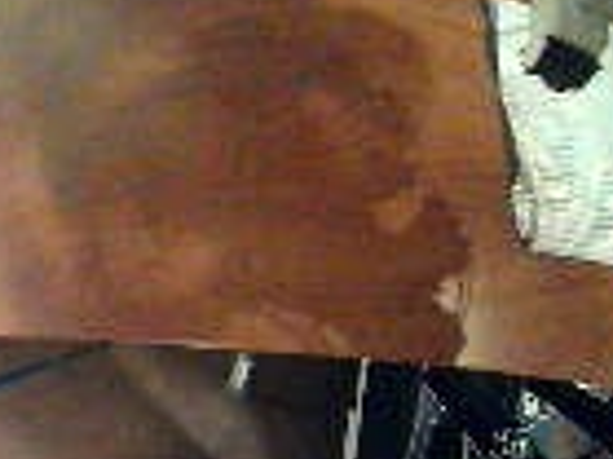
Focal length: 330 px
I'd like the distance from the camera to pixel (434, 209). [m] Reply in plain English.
0.241 metres.
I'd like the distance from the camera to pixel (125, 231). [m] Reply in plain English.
0.251 metres.
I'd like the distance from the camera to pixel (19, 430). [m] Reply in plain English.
0.919 metres.
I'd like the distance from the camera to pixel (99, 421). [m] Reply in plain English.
0.914 metres.
